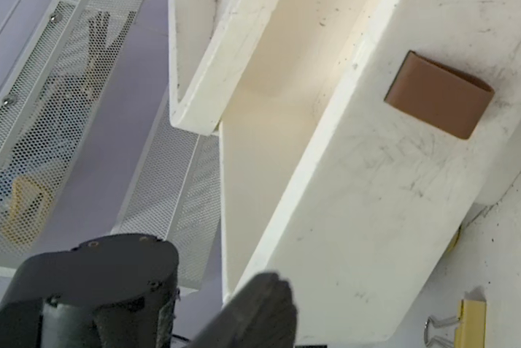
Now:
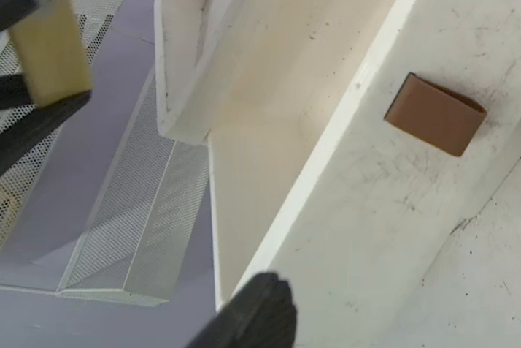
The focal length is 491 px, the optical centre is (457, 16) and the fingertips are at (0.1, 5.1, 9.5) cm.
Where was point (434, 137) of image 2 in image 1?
[438, 118]
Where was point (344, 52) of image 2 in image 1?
[352, 36]
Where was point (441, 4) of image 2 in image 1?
out of view
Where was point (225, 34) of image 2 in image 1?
[231, 21]
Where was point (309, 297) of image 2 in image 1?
[311, 293]
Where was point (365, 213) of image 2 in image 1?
[369, 200]
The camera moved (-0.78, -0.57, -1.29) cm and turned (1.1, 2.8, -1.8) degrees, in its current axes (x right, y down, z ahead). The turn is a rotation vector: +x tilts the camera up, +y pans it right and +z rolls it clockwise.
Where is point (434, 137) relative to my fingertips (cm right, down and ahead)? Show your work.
In image 1: (438, 118)
Lens distortion: small
With the camera's turn undone = (438, 118) rotated by (-1.1, -2.8, 1.8) degrees = (410, 127)
Parallax in x = 410 - 434 = -24 px
Pixels from centre = 410 - 457 = -47 px
Depth = (focal length × move right - pixels from centre × move ahead) / parallax = (491 × (-0.78) - (-47) × (-1.29)) / (-24) = (-382.98 - 60.63) / (-24) = -443.61 / (-24) = 18.5 cm
Right of the camera ≈ -0.9 cm
Down from the camera ≈ 4.2 cm
Offset = (right, down, depth) - fingertips = (-0.9, 4.2, 18.5) - (0.1, 5.1, 9.5) = (-1.0, -0.9, 9.0) cm
Would closing now pinch that exact spot? no
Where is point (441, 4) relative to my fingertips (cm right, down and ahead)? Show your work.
In image 1: out of view, so can't triangulate
Depth by eye ≈ 18.4 cm
Right of the camera = (x - centre x) × depth / focal length = (441 - 457) × 18.4 / 491 = -0.6 cm
Down from the camera = (y - centre y) × depth / focal length = (4 - 16) × 18.4 / 491 = -0.4 cm
Offset = (right, down, depth) - fingertips = (-0.6, -0.4, 18.4) - (0.1, 5.1, 9.5) = (-0.7, -5.5, 8.9) cm
Would closing now pinch that exact spot? no
